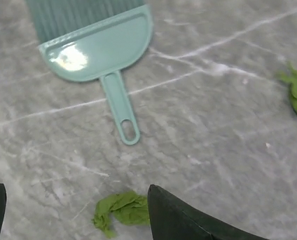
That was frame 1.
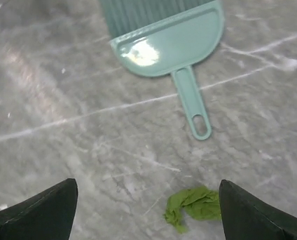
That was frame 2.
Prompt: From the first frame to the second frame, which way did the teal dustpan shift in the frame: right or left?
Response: Right.

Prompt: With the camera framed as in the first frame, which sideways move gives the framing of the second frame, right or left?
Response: Left.

